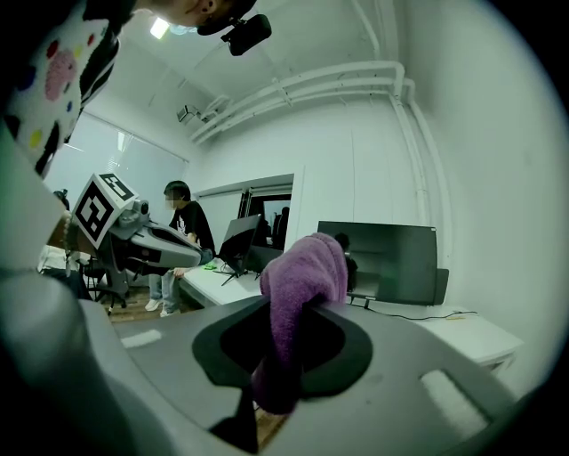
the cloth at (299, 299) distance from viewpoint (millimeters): 83
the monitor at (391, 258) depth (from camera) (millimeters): 525
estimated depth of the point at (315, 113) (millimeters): 1478
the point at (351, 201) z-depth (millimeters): 1068
